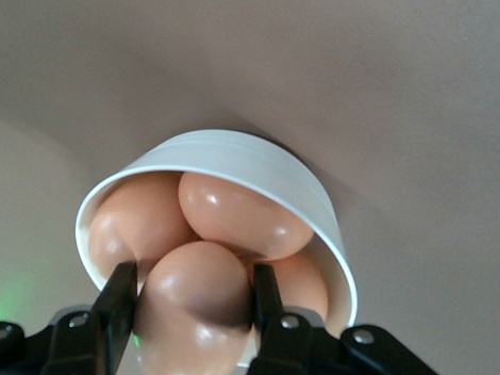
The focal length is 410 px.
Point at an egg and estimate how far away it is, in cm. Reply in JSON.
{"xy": [232, 215], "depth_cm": 14.6}
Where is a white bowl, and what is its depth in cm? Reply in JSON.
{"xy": [244, 159], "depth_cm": 14.7}
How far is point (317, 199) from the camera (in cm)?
15.6
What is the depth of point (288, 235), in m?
0.149
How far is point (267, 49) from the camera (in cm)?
15.3
